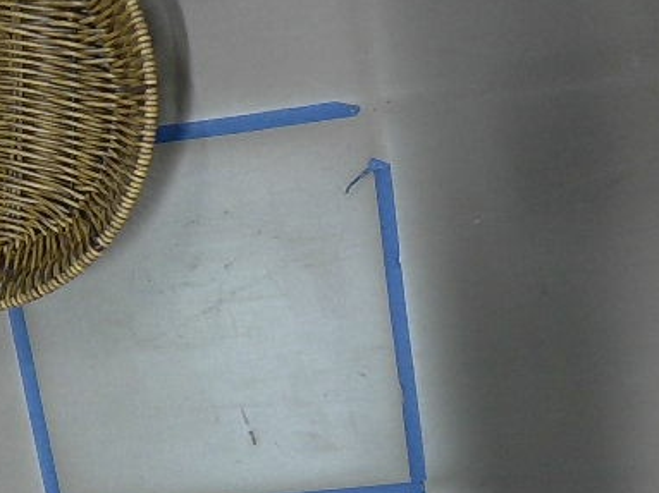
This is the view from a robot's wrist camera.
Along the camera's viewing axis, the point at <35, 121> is 48.0 centimetres out.
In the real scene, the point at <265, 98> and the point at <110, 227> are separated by 11.4 centimetres, point to point.
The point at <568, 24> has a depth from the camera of 44.5 centimetres.
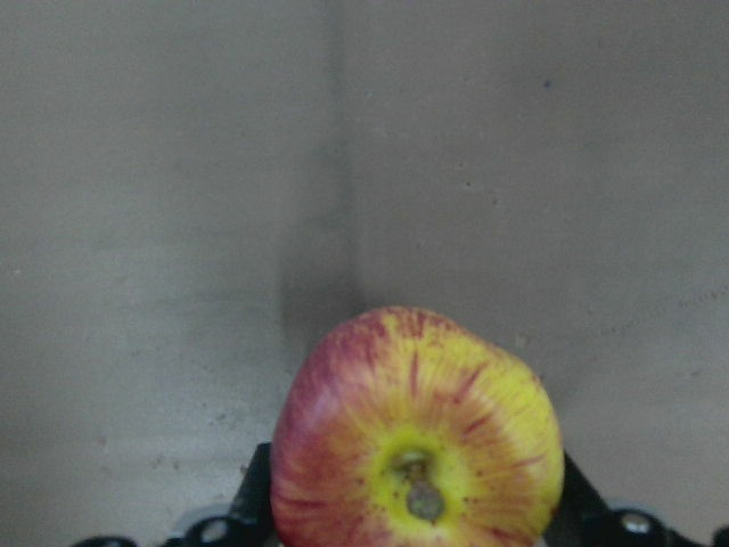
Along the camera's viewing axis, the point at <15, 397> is 17.3 centimetres out.
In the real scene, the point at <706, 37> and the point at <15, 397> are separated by 24.4 centimetres, point to point.
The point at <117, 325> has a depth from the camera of 17.0 centimetres.
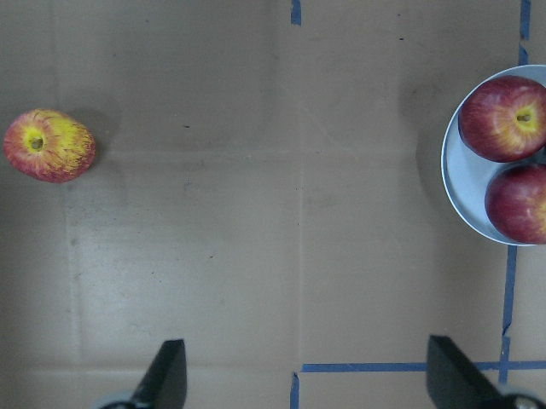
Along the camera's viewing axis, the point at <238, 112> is 41.4 centimetres out.
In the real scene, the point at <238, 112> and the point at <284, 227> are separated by 13.1 centimetres, point to point.
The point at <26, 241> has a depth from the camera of 42.7 centimetres.
